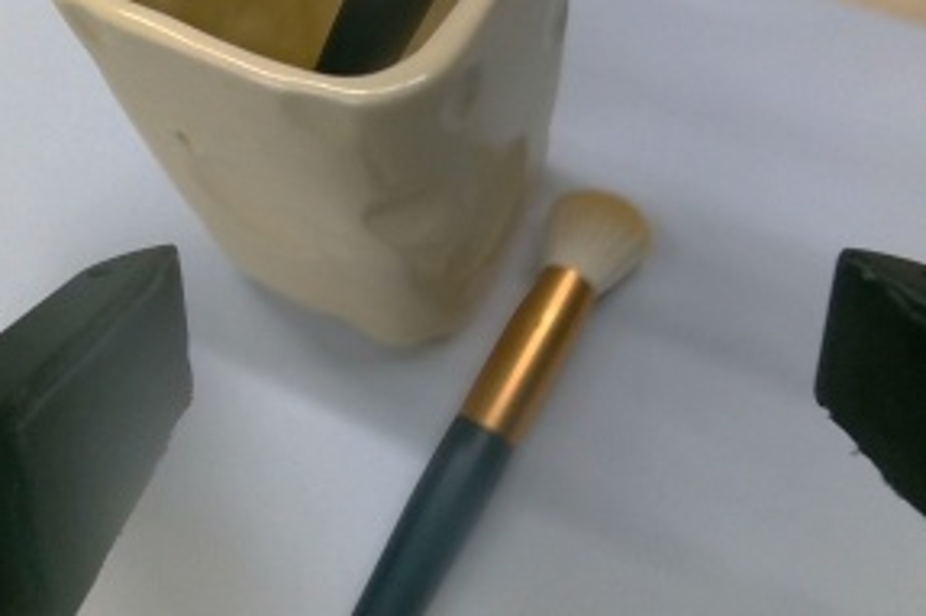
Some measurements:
Say which is more distant from the camera: the gold ferrule at (521,369) or the cup.
Answer: Measured from the camera, the farther of the gold ferrule at (521,369) and the cup is the gold ferrule.
How wide is the gold ferrule at (521,369), so I know how far to open the claw (inches)?
Answer: Side to side, the width of the gold ferrule at (521,369) is about 0.6 inches.
Please estimate the real-world length of the gold ferrule at (521,369), taking its longest visible dimension. Report lengths in inches.
Answer: The true length of the gold ferrule at (521,369), not its pixel size, is 1.8 inches.
What distance is the makeup brush at (598,227) from the camera at (inches)?
Answer: From the viewpoint of this photo, the makeup brush at (598,227) is 7.3 inches away.
